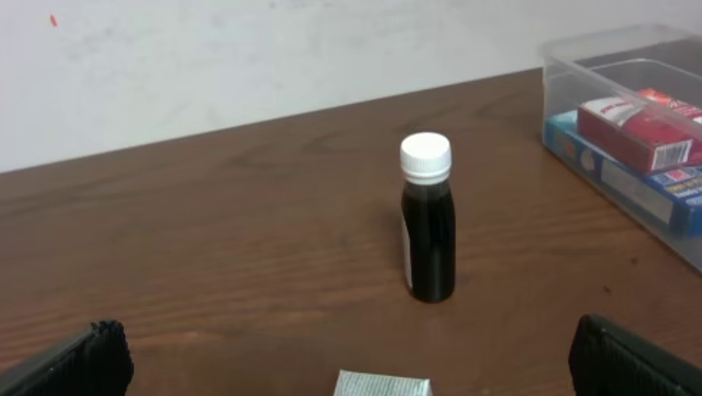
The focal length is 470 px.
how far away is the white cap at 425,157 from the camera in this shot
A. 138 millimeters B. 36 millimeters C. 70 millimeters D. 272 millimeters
D
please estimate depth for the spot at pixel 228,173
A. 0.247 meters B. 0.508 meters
B
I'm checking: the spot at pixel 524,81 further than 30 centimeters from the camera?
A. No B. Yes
B
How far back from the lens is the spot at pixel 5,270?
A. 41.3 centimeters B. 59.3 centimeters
A
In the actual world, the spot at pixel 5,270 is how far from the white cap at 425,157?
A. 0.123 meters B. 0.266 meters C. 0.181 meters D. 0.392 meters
D
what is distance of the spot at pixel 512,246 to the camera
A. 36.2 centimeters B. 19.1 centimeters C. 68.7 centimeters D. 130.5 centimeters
A
